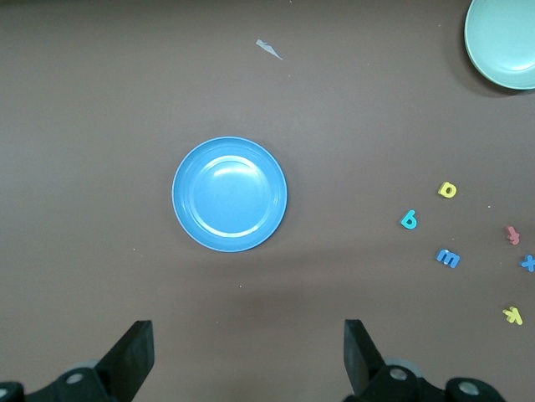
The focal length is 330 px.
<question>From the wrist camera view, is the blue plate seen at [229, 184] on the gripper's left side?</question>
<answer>Yes.</answer>
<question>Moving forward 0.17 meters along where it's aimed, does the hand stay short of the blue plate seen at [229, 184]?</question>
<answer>Yes.</answer>
